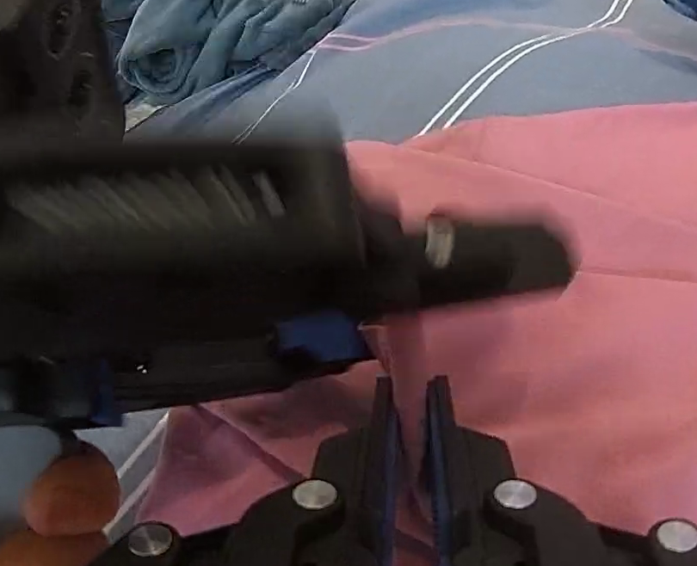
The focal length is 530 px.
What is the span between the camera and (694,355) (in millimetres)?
124

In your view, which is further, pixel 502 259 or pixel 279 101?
pixel 279 101

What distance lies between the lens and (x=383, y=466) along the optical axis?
0.092 m

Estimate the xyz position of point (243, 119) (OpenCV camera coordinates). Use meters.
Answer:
(-0.122, -0.185, 0.577)

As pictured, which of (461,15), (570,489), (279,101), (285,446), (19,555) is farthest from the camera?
(279,101)

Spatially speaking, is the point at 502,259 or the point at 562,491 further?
the point at 562,491

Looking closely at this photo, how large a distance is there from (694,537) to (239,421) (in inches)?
5.19

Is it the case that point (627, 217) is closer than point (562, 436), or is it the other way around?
point (562, 436)

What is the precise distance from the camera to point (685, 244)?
0.149 metres

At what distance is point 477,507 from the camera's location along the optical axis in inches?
3.16

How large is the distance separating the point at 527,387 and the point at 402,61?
1.106 feet

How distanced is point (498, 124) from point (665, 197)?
3.52 inches

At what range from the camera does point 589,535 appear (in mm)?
67

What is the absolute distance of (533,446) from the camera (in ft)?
0.415

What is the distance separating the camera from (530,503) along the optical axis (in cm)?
7.6

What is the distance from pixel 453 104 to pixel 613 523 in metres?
0.236

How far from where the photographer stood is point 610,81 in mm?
253

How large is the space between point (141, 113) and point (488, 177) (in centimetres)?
70.6

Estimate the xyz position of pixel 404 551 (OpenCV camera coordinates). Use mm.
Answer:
(12, 66, 118)

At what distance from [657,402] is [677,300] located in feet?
0.119

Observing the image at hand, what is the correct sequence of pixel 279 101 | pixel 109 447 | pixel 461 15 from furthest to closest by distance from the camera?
pixel 279 101 > pixel 461 15 > pixel 109 447

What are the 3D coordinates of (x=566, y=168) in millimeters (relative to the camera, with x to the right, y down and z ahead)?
(86, -45, 194)

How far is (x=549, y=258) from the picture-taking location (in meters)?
0.090
